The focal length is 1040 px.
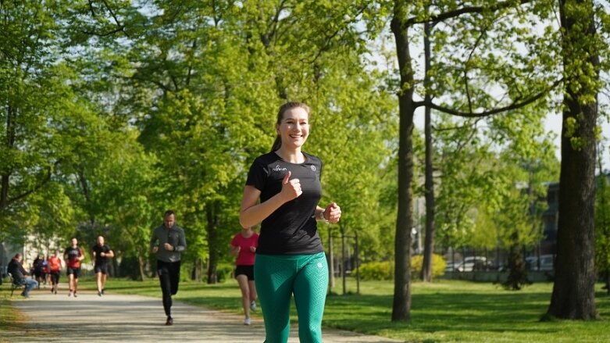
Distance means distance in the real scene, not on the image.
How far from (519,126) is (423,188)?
12683 millimetres

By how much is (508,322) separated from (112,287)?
97.4 ft

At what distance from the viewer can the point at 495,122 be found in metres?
35.1

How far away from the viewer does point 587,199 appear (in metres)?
19.1

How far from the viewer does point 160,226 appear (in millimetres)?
17641

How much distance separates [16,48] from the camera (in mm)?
16141

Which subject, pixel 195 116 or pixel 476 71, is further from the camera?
pixel 195 116

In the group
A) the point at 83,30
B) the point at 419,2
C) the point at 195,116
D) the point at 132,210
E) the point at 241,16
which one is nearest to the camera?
the point at 419,2

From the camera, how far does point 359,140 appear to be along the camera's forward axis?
4316 cm

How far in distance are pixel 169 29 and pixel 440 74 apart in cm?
1865

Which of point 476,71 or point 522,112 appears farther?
point 522,112

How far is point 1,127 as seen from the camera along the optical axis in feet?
64.4

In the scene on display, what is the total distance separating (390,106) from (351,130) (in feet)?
30.3

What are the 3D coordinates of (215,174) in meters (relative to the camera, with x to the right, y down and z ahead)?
(-2.83, 0.10, 33.03)

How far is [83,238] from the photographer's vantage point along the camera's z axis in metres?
68.6

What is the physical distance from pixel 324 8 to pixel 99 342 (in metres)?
6.36

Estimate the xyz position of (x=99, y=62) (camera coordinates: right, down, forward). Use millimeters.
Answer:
(-7801, -4123, 39531)

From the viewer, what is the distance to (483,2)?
56.8ft

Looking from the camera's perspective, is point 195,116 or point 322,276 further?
point 195,116

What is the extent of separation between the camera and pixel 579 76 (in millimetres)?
16375

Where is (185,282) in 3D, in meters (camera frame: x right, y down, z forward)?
(-6.35, 5.89, 55.31)

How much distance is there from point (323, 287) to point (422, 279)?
4349cm

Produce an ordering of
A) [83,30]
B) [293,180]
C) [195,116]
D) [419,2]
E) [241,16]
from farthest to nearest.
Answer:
[195,116]
[241,16]
[83,30]
[419,2]
[293,180]
